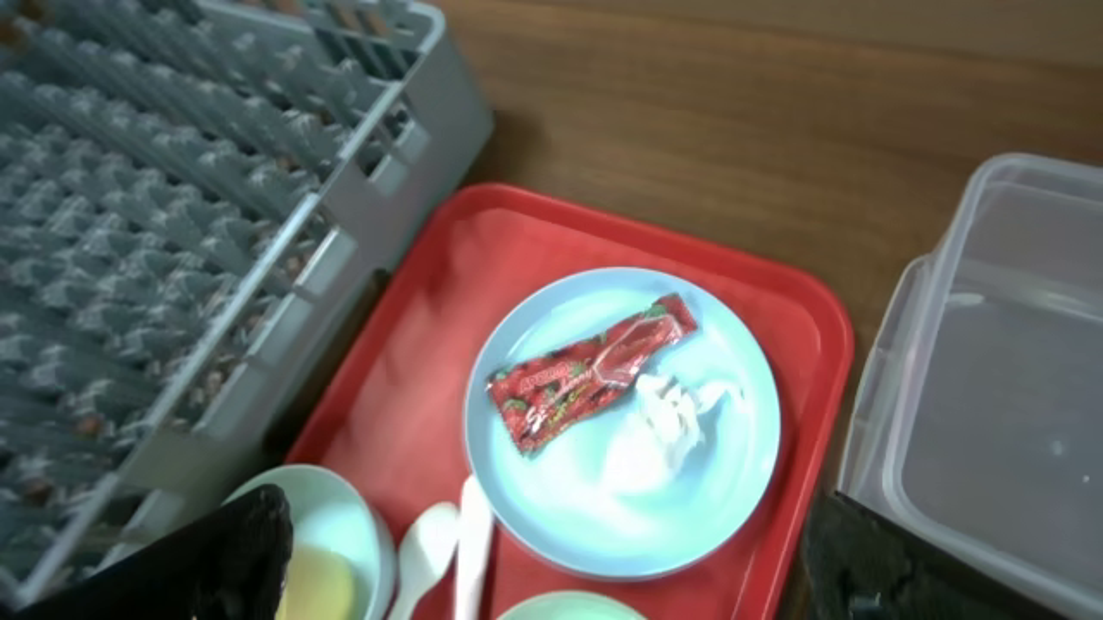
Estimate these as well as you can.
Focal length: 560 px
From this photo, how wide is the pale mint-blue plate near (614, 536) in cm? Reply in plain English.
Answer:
In reality, the pale mint-blue plate near (614, 536) is 18.4 cm wide.
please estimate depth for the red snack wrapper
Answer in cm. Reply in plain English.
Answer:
Measured from the camera, the red snack wrapper is 35.2 cm away.
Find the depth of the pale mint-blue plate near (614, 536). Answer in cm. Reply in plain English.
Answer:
From where the picture was taken, the pale mint-blue plate near (614, 536) is about 31.6 cm away.
